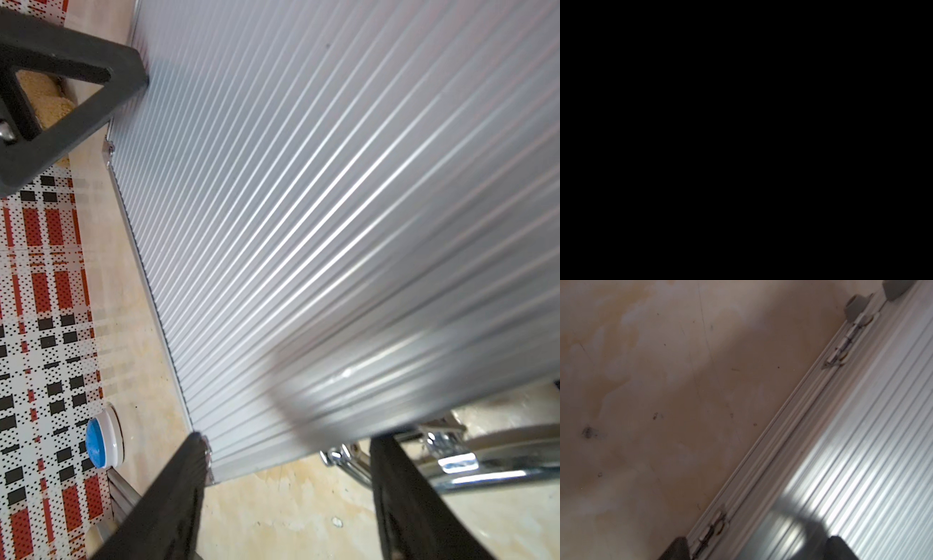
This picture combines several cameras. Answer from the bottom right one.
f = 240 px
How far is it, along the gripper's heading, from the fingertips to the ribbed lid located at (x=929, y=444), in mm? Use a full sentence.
Depth-wise, along the approach, the ribbed lid located at (x=929, y=444) lies in front of the fingers by 24 mm.
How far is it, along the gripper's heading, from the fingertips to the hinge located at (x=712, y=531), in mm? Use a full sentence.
Depth-wise, along the approach, the hinge located at (x=712, y=531) lies in front of the fingers by 9 mm.
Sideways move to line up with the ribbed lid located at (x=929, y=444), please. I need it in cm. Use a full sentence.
Compared with the fingertips, the ribbed lid located at (x=929, y=444) sits off to the side by 7.6 cm to the right.
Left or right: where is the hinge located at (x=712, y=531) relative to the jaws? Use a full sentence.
With respect to the fingers, the hinge located at (x=712, y=531) is located on the left.
